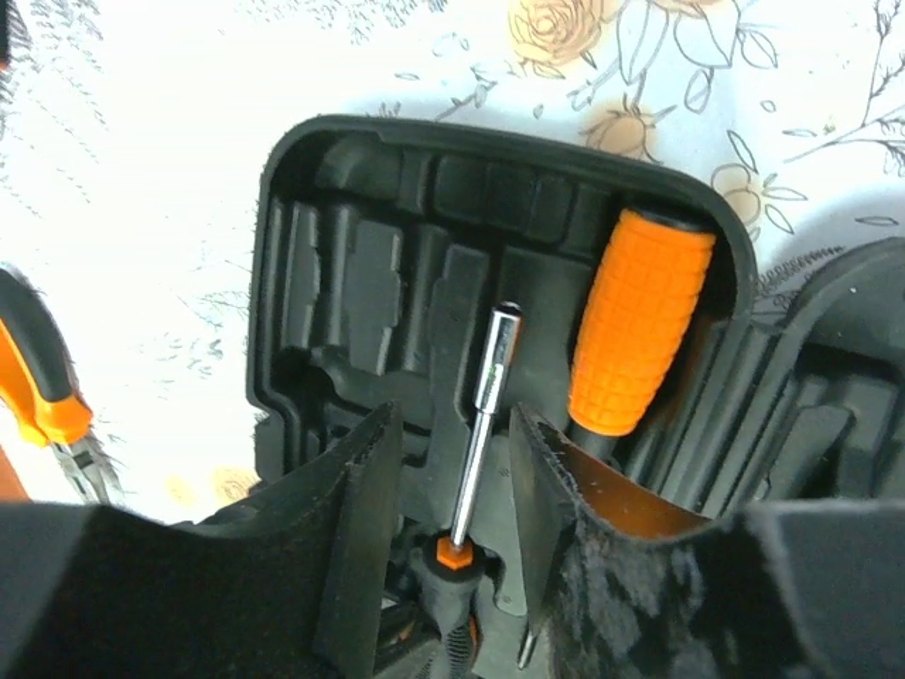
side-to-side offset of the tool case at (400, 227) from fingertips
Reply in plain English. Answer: It's 1.6cm left.
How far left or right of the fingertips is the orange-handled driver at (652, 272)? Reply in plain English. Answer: Something like 4.8cm right.
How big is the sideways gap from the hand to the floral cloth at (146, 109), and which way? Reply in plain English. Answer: From here, 12.0cm left.
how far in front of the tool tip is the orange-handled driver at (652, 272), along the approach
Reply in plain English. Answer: I'd say 1.7cm.
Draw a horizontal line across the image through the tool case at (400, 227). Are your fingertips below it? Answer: Yes.
